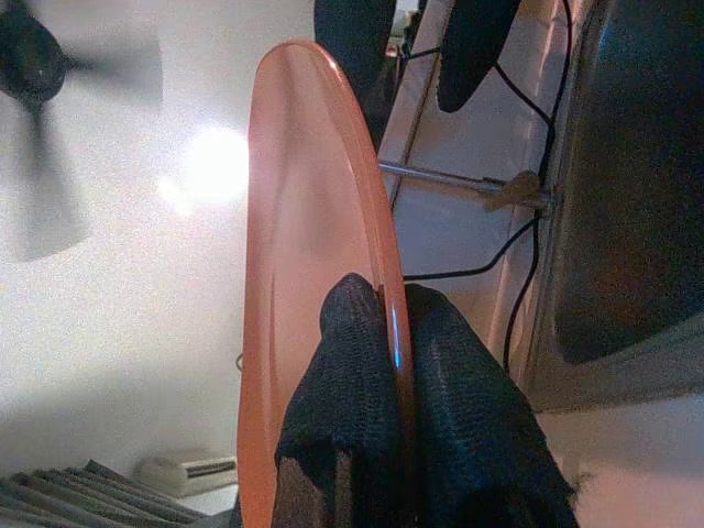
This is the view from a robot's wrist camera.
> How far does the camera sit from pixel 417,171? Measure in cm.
About 58.9 cm
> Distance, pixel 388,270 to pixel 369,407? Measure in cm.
About 2.6 cm
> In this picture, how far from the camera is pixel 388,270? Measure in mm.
About 79 mm
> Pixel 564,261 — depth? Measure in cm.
About 47.7 cm
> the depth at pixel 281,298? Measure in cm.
About 22.1 cm
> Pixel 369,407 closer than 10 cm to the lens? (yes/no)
Yes
